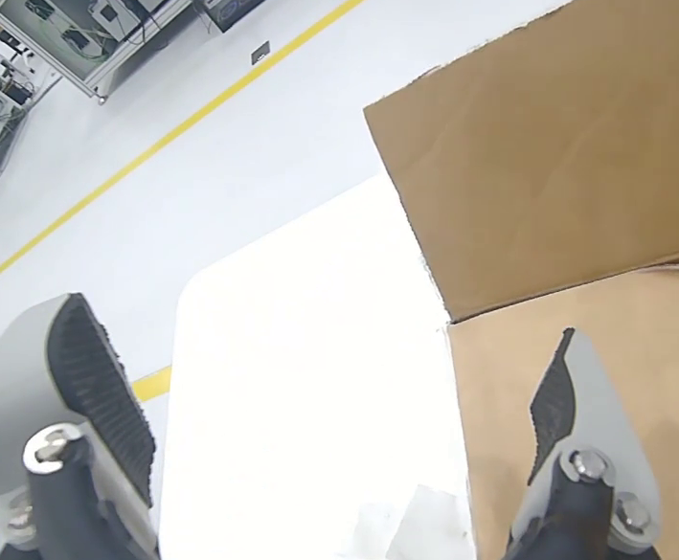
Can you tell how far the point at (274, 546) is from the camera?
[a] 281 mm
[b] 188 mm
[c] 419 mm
[c]
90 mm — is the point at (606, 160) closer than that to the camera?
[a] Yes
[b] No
[b]
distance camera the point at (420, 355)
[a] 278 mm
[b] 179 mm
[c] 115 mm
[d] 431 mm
[d]
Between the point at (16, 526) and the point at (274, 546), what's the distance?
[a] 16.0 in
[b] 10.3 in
[a]
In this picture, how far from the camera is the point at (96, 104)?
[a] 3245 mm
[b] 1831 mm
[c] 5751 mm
[a]
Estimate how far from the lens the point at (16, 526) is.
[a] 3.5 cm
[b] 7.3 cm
[b]
